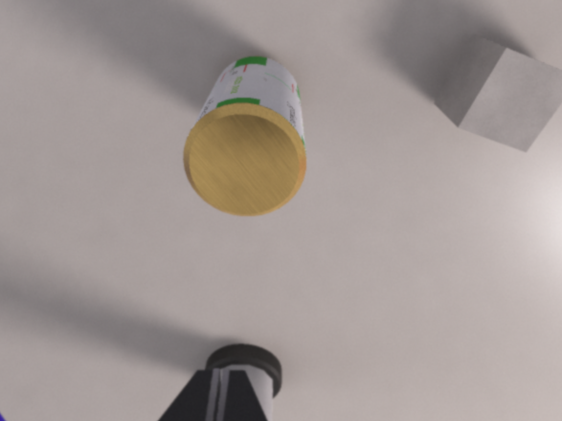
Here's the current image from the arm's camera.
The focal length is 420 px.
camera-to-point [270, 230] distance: 15.3 in
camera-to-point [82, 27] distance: 11.8 in
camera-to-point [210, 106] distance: 8.7 in
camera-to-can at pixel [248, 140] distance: 8.4 in
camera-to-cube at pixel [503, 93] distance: 10.6 in
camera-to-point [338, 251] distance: 15.8 in
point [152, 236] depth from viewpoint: 15.5 in
